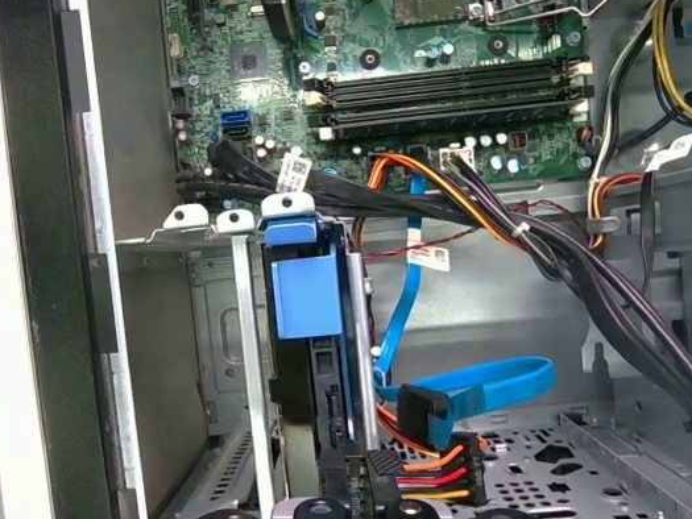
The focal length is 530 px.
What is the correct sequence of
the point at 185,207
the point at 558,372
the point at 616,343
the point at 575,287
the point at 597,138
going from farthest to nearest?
1. the point at 558,372
2. the point at 597,138
3. the point at 575,287
4. the point at 616,343
5. the point at 185,207

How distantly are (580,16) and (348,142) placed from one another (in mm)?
149

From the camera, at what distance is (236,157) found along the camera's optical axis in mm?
264

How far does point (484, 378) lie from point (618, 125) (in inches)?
7.87

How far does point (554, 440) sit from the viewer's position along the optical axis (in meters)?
0.30

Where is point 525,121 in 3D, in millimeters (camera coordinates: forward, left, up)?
(311, -104, 80)

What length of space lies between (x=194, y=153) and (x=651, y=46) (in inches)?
10.75

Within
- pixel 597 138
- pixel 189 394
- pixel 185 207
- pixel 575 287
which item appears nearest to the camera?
pixel 185 207

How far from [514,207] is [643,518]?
6.81 inches

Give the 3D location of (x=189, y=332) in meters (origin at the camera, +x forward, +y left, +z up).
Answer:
(0.312, 0.095, -0.044)

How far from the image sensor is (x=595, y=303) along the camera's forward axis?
8.76 inches

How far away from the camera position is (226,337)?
327 mm

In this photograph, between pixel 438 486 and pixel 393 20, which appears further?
pixel 393 20

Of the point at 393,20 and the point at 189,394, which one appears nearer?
the point at 189,394

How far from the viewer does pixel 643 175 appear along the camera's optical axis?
0.836 ft

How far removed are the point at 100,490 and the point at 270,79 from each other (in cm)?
23.9

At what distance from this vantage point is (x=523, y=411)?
1.089 ft

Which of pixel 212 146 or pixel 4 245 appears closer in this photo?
pixel 212 146

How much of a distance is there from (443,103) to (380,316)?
0.13m

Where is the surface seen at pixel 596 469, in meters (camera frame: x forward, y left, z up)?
(0.260, -0.124, -0.104)

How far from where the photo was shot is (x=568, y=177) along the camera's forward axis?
12.43 inches

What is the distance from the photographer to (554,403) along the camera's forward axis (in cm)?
33.3

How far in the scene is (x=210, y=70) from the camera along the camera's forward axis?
1.020 feet
